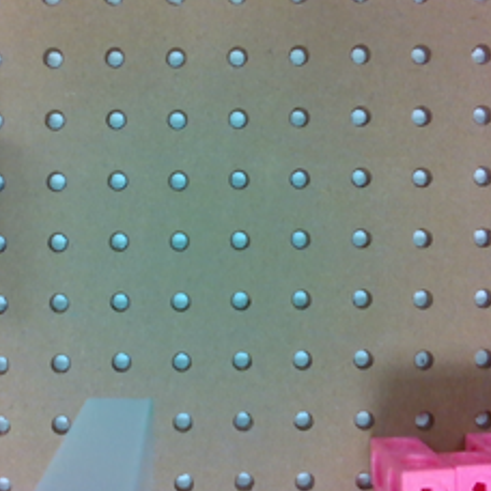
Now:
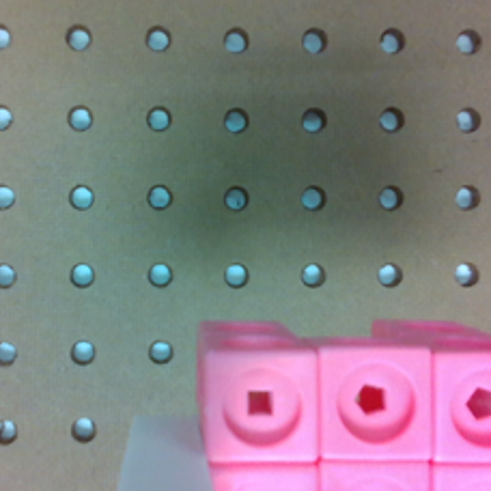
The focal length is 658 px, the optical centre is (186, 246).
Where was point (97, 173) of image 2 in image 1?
[315, 341]
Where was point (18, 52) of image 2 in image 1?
[255, 252]
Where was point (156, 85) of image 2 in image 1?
[360, 273]
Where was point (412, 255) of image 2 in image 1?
out of view
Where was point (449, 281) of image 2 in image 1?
out of view
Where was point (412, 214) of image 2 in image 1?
out of view
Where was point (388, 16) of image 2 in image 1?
out of view
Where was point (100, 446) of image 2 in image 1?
out of view
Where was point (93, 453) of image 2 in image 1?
out of view
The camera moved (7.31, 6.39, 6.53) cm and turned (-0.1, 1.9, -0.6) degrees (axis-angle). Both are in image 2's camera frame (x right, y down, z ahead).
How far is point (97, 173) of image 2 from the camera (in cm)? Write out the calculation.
Same point in image 1: (315, 341)
Lens distortion: small
Corrected for the turn = (315, 341) rotated by (0.1, -1.9, 0.6) degrees = (291, 340)
Parallax in x = 291 − 97 = 194 px
Pixels from centre = 291 − 186 = 105 px
Depth = (focal length × move right − pixels from centre × move ahead) / parallax = (658 × 7.31 − 105 × 6.53) / 194 = (4809.98 − 685.65) / 194 = 4124.33 / 194 = 21.3 cm
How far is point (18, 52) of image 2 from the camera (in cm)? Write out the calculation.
Same point in image 1: (255, 252)
Lens distortion: small
Corrected for the turn = (255, 252) rotated by (0.1, -1.9, 0.6) degrees = (233, 251)
Parallax in x = 233 − 18 = 215 px
Pixels from centre = 233 − 186 = 47 px
Depth = (focal length × move right − pixels from centre × move ahead) / parallax = (658 × 7.31 − 47 × 6.53) / 215 = (4809.98 − 306.91) / 215 = 4503.07 / 215 = 20.9 cm
